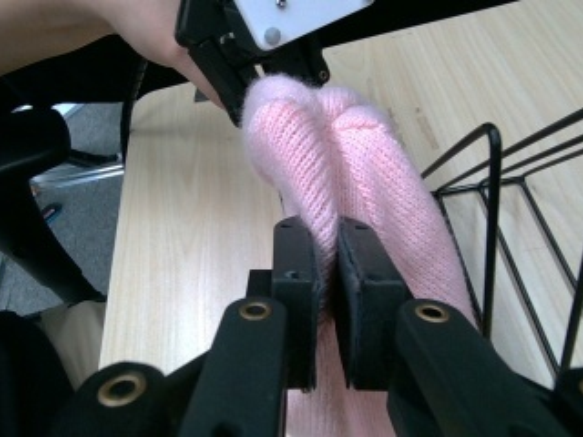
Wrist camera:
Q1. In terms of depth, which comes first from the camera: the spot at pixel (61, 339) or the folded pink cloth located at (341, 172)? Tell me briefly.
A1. It looks like the folded pink cloth located at (341, 172) is nearer.

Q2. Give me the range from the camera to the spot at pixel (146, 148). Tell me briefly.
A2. Maybe 15.5 in.

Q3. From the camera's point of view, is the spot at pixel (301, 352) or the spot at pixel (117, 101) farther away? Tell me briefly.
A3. The spot at pixel (117, 101) is deeper.

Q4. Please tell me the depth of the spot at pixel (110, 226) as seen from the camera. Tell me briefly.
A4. Its depth is about 48.1 in.

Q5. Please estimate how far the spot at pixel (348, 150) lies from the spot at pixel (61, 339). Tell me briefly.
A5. That's roughly 16.5 in.

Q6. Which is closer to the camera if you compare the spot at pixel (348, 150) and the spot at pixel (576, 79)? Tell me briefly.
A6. That would be the spot at pixel (348, 150).

